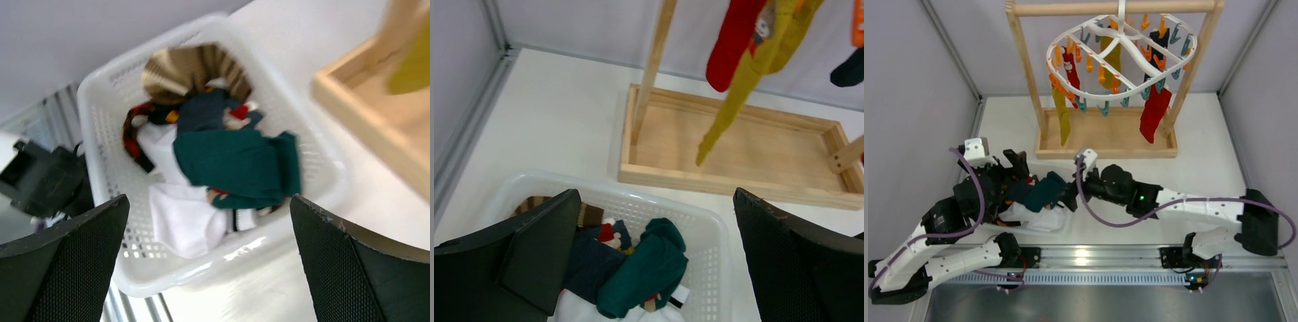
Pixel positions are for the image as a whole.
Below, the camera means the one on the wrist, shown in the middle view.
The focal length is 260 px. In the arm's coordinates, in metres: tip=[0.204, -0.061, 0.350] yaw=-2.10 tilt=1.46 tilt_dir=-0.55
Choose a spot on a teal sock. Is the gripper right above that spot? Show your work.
Teal sock: at (649, 268)
Where the gripper would land: (614, 276)
Gap right in the image ≈ 0.050 m
Gap up in the image ≈ 0.015 m
Image right, in the arm's axes = (cos(yaw), sin(yaw)) = (cos(-2.10), sin(-2.10)) = (-0.505, -0.863)
Image up, in the arm's axes = (-sin(yaw), cos(yaw)) = (0.863, -0.505)
Move = gap right · image right + gap up · image up = 0.050 · (-0.505, -0.863) + 0.015 · (0.863, -0.505) = (-0.012, -0.051) m
Goal = tip + move = (0.204, -0.061) + (-0.012, -0.051) = (0.192, -0.112) m
Length of the move = √((-0.012)² + (-0.051)²) = 0.052 m
Lined up (within 0.02 m)? 0.052 ≥ 0.02, so no
